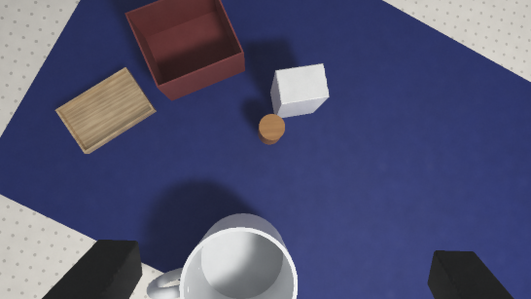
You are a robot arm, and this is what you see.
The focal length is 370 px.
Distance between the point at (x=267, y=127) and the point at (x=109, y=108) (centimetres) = 17
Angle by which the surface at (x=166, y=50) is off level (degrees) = 0
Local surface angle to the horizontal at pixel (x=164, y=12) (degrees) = 90
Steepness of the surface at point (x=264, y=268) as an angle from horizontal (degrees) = 0
